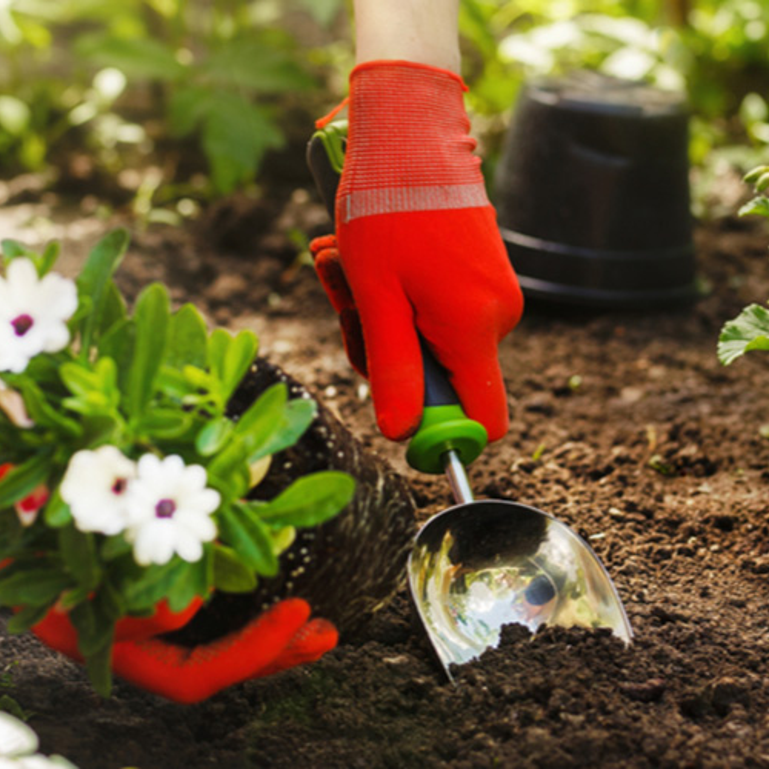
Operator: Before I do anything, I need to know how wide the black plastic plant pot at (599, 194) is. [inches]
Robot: ~5.5 inches
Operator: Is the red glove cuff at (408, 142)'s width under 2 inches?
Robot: no
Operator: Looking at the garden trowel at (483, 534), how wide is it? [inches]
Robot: ~2.7 inches
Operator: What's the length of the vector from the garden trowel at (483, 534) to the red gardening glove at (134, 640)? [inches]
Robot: ~7.4 inches
